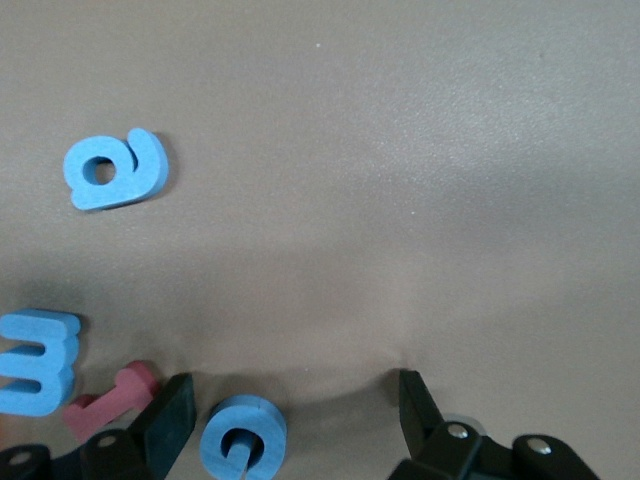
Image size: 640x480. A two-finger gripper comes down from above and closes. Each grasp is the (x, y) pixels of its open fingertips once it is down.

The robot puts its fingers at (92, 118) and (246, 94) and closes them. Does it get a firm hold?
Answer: No

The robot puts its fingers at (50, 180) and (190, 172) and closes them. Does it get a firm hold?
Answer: Yes

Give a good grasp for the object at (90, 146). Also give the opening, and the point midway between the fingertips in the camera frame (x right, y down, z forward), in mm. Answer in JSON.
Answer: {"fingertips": [[106, 106], [134, 235]], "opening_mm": 46, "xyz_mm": [-72, -25, 138]}

